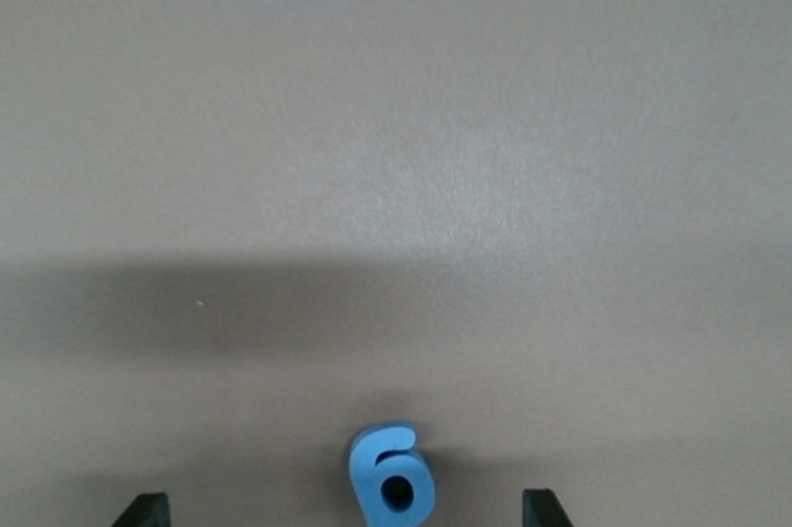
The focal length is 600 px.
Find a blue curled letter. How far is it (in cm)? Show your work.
Position in the image: (392, 479)
Opposite edges: (354, 490), (426, 465)
Size in pixels = √((426 - 354)² + (490 - 465)²) = 76 px
Real size ≈ 2.3 cm
Distance from the camera = focal length · real size / size in pixels = 600 · 2.3 / 76 = 18.2 cm
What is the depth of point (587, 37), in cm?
18.8
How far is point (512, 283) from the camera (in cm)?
19.2
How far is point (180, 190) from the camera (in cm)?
18.4
